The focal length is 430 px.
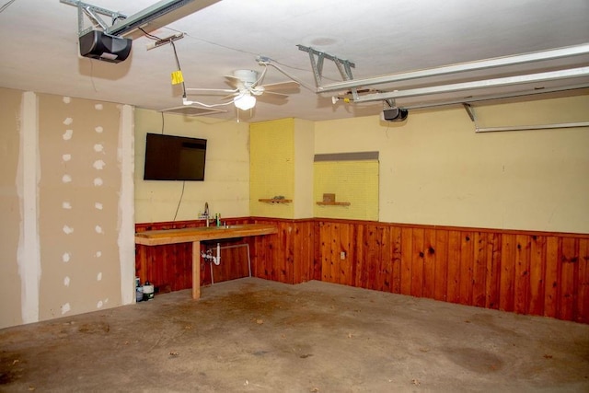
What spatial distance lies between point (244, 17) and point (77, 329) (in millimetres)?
3521

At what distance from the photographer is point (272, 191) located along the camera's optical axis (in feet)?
21.6

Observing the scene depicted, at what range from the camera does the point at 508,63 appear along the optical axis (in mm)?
2416

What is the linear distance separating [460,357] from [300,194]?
3.38m

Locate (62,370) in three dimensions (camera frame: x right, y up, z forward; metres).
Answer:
(-1.81, -1.36, 3.34)

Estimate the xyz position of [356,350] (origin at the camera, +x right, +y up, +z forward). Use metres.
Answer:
(0.55, -1.35, 3.77)

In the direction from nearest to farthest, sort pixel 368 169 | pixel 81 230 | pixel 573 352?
pixel 573 352
pixel 81 230
pixel 368 169

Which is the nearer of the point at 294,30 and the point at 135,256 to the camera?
the point at 294,30

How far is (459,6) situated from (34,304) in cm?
473

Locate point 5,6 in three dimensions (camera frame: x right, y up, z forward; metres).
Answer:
(-1.59, 1.04, 2.36)

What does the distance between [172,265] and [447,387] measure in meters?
3.92

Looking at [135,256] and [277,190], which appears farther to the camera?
[277,190]

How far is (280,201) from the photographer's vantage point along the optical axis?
6371 mm

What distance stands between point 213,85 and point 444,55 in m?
2.15

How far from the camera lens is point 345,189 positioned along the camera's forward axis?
629 cm

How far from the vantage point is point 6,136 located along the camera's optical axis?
14.1 ft

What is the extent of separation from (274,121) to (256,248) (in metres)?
2.01

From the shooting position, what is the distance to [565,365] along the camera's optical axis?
3.46m

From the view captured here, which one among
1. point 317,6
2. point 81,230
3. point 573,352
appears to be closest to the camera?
point 317,6

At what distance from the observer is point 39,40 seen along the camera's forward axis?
115 inches

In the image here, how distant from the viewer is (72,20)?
8.54 feet

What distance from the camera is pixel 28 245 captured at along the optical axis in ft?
14.6
